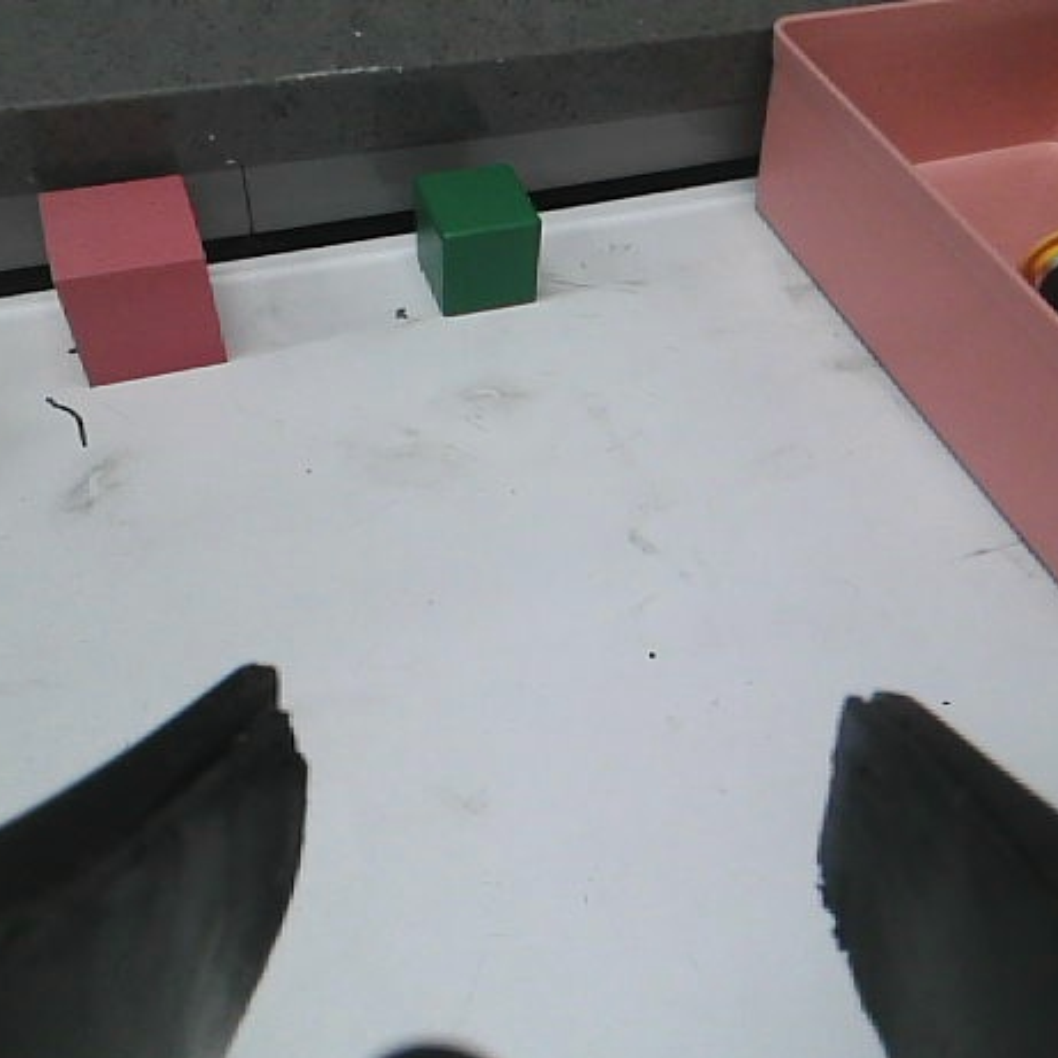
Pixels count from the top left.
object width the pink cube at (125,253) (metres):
0.057
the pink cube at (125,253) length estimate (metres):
0.083
